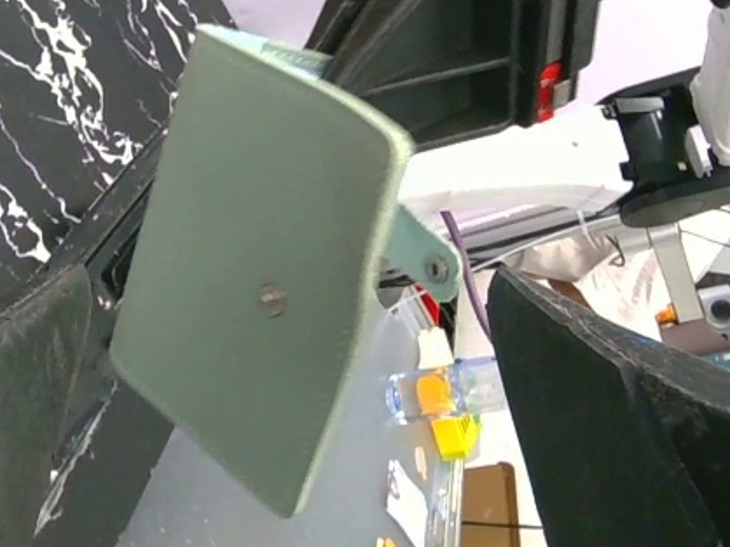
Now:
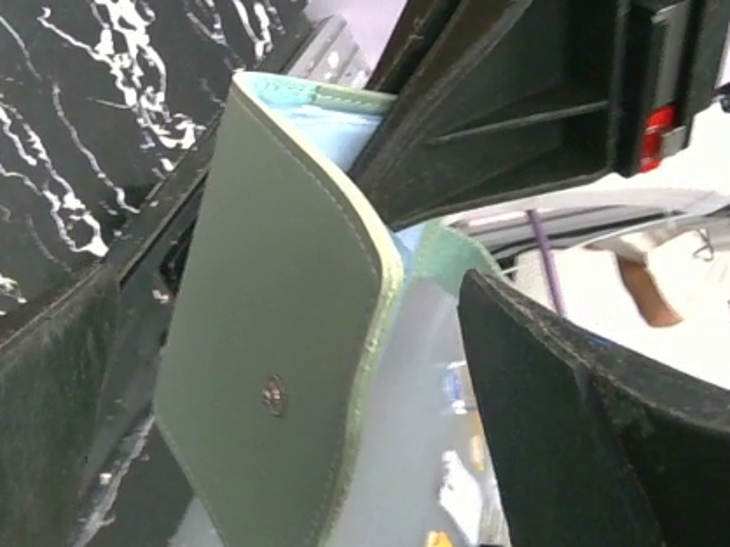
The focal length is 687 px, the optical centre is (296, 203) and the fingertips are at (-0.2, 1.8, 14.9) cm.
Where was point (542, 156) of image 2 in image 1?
[455, 113]
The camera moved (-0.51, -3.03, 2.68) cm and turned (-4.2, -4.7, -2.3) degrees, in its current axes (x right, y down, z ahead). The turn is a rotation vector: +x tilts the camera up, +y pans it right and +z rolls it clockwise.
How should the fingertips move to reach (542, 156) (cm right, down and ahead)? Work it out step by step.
In image 1: (455, 113)
Lens distortion: small
Without the rotation = (455, 113) rotated by (4.2, 4.7, 2.3) degrees = (523, 66)
Parallax in y = 66 − 156 = -90 px
Pixels from centre = 66 − 203 = -137 px
Depth = (focal length × move down − pixels from centre × move ahead) ÷ parallax = (687 × (-3.03) − (-137) × 2.68) ÷ (-90) = (-2081.61 − (-367.16)) ÷ (-90) = -1714.45 ÷ (-90) = 19.0 cm
Right of the camera = (x − centre x) × depth ÷ focal length = (542 − 296) × 19.0 ÷ 687 = 6.8 cm
Down from the camera = (y − centre y) × depth ÷ focal length = (156 − 203) × 19.0 ÷ 687 = -1.3 cm
From the fingertips = (right, down, depth) − fingertips = (6.8, -1.3, 19.0) − (-0.2, 1.8, 14.9) = (7.0, -3.1, 4.1) cm
If I closed now, would that point be between the fingertips? no
